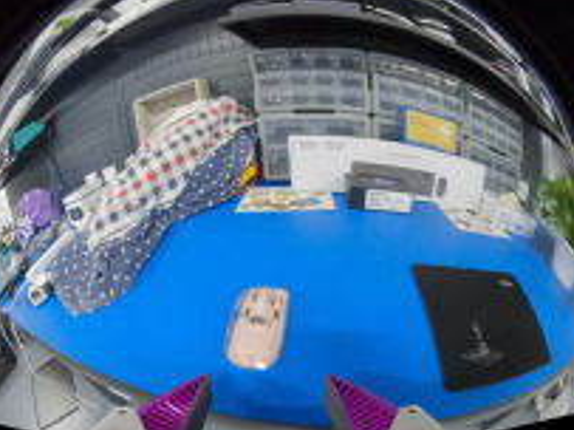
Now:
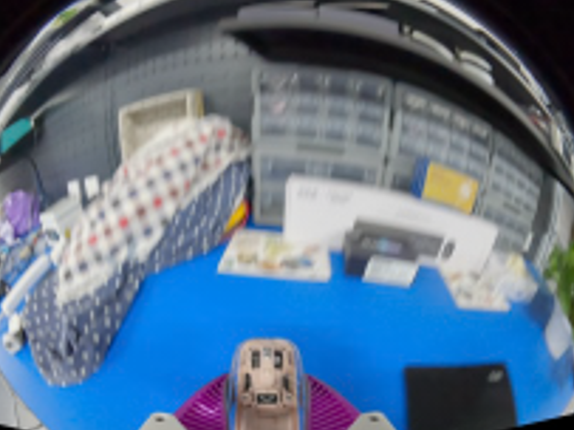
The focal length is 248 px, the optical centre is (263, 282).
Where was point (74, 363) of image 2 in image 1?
[104, 285]
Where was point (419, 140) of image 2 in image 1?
[398, 95]
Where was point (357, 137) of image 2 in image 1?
[343, 98]
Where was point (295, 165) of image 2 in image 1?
[294, 126]
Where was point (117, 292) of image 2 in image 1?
[146, 233]
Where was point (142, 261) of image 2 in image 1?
[168, 208]
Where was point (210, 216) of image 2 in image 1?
[226, 171]
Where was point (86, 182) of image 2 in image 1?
[103, 172]
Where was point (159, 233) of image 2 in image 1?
[182, 185]
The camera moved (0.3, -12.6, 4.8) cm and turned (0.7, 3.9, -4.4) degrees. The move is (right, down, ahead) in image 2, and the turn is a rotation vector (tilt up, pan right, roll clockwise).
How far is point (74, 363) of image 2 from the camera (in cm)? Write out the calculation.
In image 1: (104, 285)
Lens distortion: too large to triangulate
Estimated depth ≈ 25.3 cm
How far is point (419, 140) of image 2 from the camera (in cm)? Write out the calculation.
In image 1: (398, 95)
Lens distortion: too large to triangulate
Estimated depth ≈ 38.1 cm
